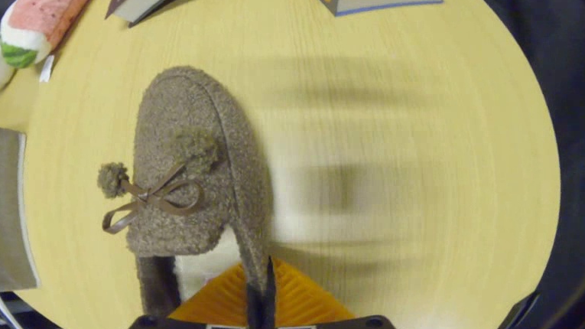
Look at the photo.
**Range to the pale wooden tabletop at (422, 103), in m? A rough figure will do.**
Estimated at 0.20 m.

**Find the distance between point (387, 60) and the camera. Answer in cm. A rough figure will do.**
20 cm or so.

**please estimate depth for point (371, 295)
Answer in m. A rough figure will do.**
0.17 m.

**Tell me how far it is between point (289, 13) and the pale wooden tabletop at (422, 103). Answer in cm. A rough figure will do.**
That's roughly 17 cm.

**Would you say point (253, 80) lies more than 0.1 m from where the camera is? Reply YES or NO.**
YES

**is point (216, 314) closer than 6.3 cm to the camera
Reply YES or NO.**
NO

